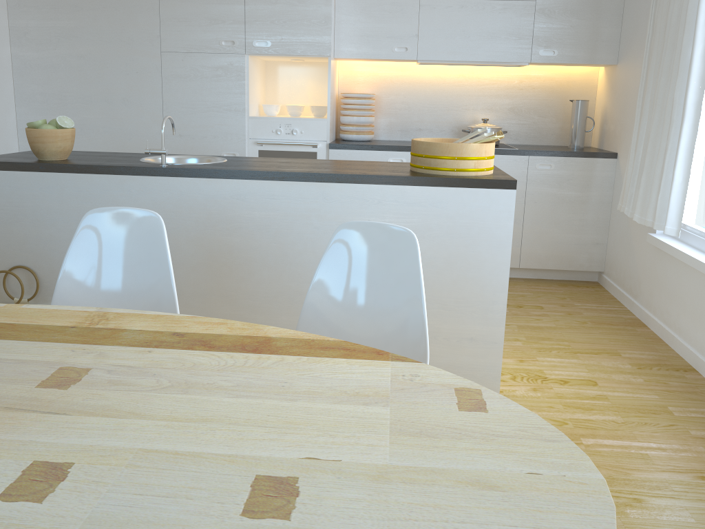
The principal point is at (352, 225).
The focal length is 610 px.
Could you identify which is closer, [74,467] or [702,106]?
[74,467]

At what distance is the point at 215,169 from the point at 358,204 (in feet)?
2.05

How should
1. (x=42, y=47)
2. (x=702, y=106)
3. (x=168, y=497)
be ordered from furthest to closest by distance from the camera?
(x=42, y=47), (x=702, y=106), (x=168, y=497)

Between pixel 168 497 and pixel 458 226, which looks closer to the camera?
pixel 168 497

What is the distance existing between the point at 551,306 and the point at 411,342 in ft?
8.02

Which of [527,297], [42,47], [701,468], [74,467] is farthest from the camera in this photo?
[42,47]

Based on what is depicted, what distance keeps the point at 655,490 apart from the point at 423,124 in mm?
3294

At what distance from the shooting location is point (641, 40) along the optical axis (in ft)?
12.7

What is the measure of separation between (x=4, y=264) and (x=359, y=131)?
2.64 meters

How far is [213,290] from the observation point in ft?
8.85

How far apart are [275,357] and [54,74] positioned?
3.92 metres

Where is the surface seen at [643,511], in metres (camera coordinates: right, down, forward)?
(0.92, 0.91, 1.94)

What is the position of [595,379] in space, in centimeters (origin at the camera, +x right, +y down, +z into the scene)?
(114, 72, 286)

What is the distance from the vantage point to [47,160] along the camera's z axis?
2.74 metres

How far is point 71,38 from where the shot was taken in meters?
4.31

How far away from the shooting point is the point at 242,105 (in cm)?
432

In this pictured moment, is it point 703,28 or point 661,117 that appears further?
point 661,117

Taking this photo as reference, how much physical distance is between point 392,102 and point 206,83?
56.6 inches

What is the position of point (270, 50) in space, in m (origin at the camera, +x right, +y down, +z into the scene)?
(-0.57, -1.22, 4.23)

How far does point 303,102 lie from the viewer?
4.86m

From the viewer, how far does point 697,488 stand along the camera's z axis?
81.1 inches

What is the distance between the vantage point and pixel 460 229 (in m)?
2.57

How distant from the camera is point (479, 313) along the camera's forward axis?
2632 millimetres
